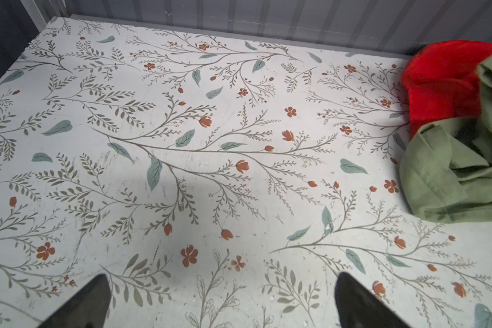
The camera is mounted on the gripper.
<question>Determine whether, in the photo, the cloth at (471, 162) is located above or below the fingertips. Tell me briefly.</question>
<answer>The cloth at (471, 162) appears above the fingertips in the photo.</answer>
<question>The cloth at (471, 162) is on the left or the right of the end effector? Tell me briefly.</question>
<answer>Going by the photo, right.</answer>
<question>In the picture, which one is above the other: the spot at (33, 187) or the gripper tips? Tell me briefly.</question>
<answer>The spot at (33, 187) appears above the gripper tips in the picture.</answer>
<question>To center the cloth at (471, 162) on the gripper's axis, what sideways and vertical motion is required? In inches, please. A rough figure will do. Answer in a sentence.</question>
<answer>It's 11 inches right and 1 inch down in the gripper's frame.</answer>
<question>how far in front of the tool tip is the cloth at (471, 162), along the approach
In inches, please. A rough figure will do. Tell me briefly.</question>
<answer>Looks like 6 inches.</answer>
